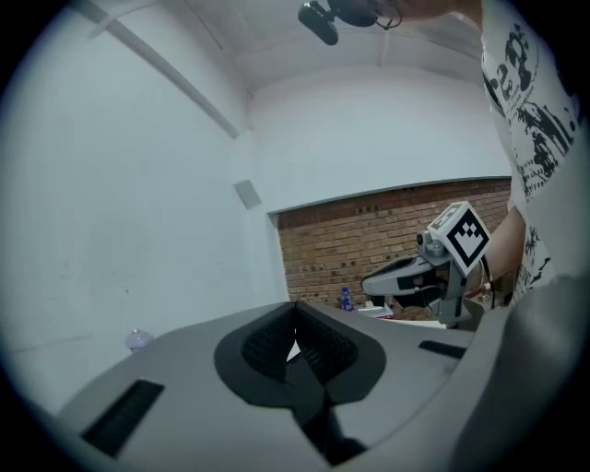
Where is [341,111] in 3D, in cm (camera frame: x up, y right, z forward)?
(128.8, 48.2, 113.5)

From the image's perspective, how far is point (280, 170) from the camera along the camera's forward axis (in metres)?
1.226

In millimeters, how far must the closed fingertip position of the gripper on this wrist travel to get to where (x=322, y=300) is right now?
1304

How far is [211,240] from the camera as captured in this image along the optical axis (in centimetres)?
77.8

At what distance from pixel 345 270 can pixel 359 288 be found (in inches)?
8.39

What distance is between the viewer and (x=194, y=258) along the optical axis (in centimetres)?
64.0

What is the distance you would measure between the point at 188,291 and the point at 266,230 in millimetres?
765

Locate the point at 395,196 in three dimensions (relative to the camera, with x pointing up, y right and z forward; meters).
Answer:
(0.354, 0.957, 1.135)

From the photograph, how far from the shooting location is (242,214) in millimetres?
1161

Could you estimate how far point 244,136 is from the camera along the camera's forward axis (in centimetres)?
114.6

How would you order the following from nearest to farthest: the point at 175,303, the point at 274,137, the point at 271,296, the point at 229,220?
the point at 175,303 < the point at 229,220 < the point at 271,296 < the point at 274,137

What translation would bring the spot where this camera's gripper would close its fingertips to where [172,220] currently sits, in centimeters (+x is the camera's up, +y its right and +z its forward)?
(11.8, -60.4, 43.7)

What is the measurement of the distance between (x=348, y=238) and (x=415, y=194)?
82.5 cm

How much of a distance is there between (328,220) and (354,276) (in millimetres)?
569

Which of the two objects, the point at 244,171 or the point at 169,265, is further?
the point at 244,171

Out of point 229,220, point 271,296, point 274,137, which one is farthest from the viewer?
point 274,137

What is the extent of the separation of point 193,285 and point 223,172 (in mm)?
839

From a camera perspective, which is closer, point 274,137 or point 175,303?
point 175,303

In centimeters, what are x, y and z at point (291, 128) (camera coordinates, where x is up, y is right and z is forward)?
(108.9, -3.7, 123.5)

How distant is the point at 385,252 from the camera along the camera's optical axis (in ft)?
3.739

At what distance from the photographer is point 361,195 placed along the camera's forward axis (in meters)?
1.215

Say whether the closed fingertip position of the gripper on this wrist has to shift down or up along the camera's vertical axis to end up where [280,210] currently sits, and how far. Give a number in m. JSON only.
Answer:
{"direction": "up", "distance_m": 0.262}

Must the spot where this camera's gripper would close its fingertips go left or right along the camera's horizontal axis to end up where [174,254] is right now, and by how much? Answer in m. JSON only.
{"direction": "left", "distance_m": 0.575}

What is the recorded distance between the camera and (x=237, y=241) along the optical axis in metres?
1.025

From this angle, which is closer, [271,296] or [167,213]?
[167,213]

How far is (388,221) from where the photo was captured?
1.148m

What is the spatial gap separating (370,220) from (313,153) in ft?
2.655
